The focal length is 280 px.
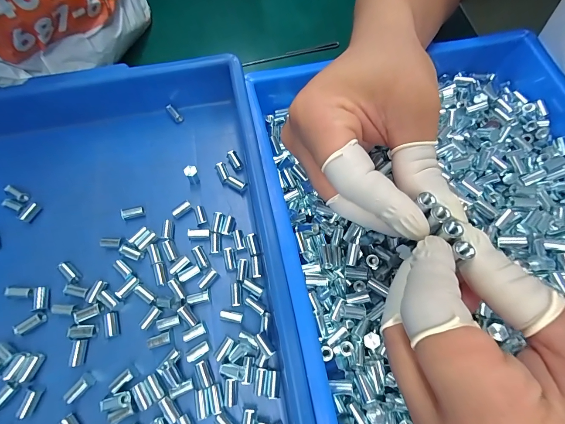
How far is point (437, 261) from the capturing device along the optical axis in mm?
112

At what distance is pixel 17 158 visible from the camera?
262 millimetres

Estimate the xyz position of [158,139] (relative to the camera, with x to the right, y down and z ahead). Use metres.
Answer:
(-0.121, -0.070, 0.276)

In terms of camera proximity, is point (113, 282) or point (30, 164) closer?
point (113, 282)

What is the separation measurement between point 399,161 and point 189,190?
17.7 cm

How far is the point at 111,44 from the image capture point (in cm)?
28.3

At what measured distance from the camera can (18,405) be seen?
0.186m

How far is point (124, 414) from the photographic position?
183mm

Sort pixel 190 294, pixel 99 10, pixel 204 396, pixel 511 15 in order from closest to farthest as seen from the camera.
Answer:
pixel 204 396
pixel 190 294
pixel 99 10
pixel 511 15

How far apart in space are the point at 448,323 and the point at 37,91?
0.336 metres

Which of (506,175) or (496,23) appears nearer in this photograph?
(506,175)

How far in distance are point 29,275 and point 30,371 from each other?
2.77 inches

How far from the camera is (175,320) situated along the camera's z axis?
0.205m

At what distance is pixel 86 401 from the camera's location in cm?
19.1

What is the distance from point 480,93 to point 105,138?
1.170 ft

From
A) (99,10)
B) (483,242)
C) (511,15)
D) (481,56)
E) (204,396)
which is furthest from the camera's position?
(511,15)

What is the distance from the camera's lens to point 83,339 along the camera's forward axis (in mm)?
199

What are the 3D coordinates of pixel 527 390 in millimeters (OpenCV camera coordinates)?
(67, 49, 78)

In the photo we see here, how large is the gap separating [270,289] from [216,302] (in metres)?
0.043

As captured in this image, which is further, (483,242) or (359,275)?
(359,275)

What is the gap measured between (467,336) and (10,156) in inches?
14.43

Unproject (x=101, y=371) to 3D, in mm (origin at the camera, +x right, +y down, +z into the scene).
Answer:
(-126, 110, 198)

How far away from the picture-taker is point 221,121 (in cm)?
28.6
